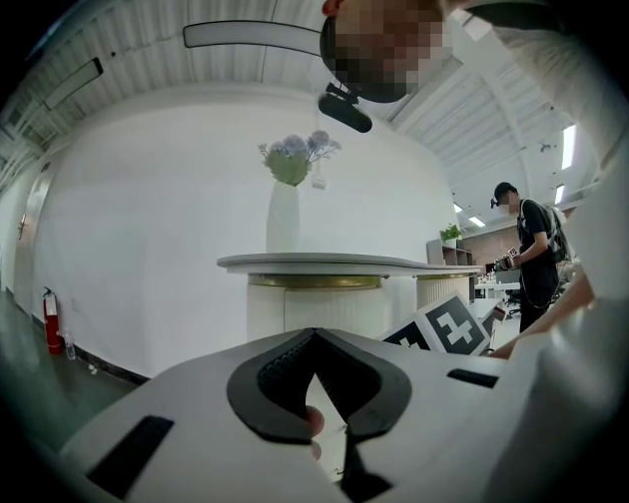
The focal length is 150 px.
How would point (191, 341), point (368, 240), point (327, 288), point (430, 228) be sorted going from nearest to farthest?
point (327, 288), point (191, 341), point (368, 240), point (430, 228)

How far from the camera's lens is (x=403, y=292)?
1019 mm

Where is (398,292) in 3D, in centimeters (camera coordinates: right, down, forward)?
(62.1, 30.5, 100.1)

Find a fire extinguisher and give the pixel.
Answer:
[51,318]

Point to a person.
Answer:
[530,251]

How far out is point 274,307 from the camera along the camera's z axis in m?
0.280

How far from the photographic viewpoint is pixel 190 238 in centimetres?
66.4

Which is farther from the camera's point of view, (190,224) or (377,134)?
(377,134)

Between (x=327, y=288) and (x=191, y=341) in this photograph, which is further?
(x=191, y=341)

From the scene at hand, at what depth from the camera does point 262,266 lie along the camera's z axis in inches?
9.51

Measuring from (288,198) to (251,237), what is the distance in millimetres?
536

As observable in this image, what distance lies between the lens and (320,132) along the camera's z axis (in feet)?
0.948

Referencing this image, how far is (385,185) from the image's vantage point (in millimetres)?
1147

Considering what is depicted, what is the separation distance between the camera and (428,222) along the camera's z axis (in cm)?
127.7

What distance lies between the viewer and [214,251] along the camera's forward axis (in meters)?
0.697

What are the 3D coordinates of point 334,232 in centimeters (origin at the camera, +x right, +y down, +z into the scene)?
(12.7, -12.1, 92.0)

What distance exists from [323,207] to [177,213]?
867mm

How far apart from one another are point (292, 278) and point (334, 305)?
0.319 feet

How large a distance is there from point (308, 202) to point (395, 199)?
79.2 centimetres
